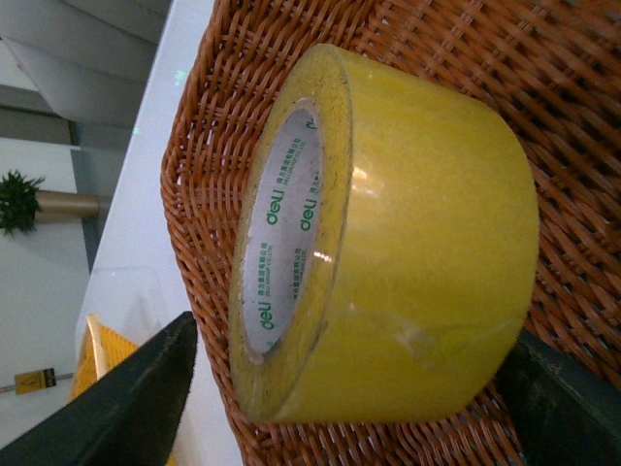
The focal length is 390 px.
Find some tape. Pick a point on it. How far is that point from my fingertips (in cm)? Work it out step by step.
Where the fingertips would meet: pixel (340, 324), depth ≈ 10.0 cm
Tape: pixel (408, 243), depth ≈ 7.0 cm
Forward = object depth − fingertip depth = 7.0 − 10.0 = -3.0 cm
Right of the fingertips ≈ 1.0 cm
Down from the fingertips ≈ -2.1 cm
Total distance = √(forward² + right² + down²) = √((-3.0)² + 1.0² + (-2.1)²) = 3.8 cm
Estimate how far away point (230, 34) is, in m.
0.179
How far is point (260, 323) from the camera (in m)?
0.127
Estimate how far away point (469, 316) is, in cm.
7.3
